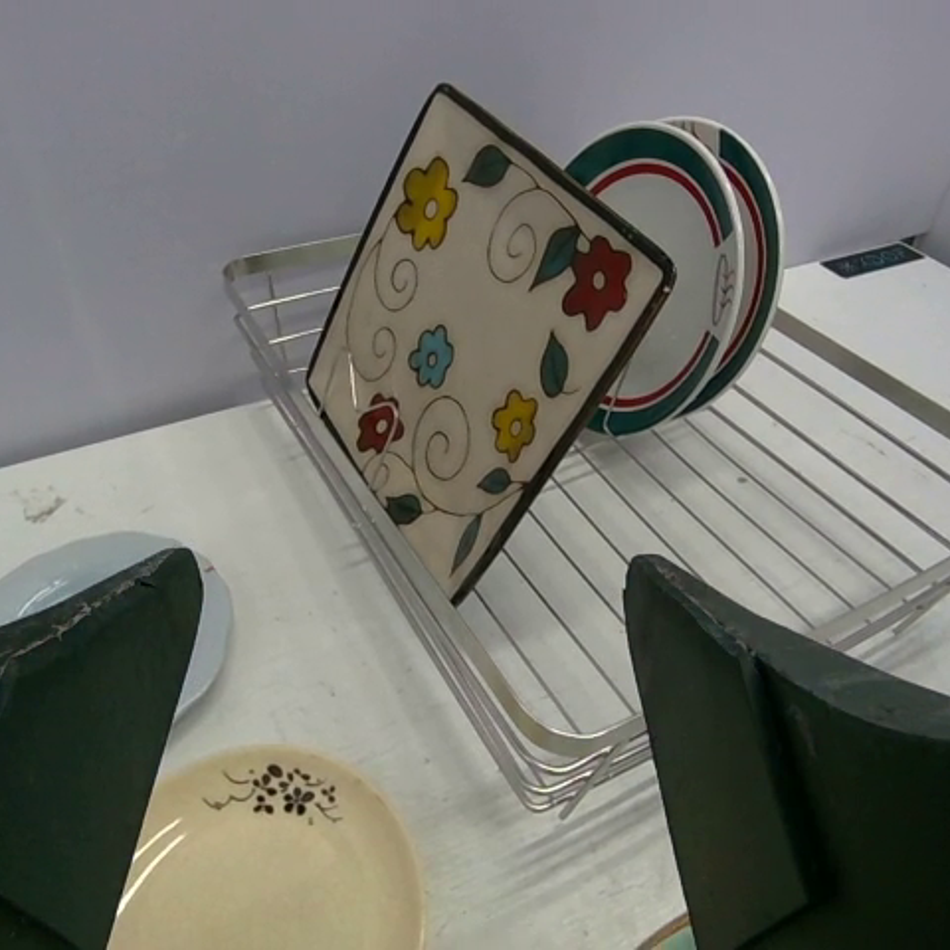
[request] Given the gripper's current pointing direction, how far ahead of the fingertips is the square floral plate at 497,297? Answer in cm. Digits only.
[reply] 24.0
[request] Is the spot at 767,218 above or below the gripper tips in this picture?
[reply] above
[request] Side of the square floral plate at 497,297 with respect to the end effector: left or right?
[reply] right
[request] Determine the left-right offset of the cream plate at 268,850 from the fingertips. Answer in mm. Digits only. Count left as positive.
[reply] 71
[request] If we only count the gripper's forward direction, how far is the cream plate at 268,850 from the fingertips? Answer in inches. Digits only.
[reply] 0.4
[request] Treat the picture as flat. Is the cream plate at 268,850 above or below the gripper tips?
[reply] below
